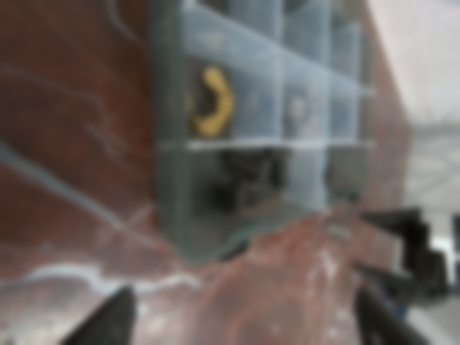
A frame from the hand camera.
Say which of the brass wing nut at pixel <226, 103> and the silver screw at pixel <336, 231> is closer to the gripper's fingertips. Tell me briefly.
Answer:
Closest is the brass wing nut.
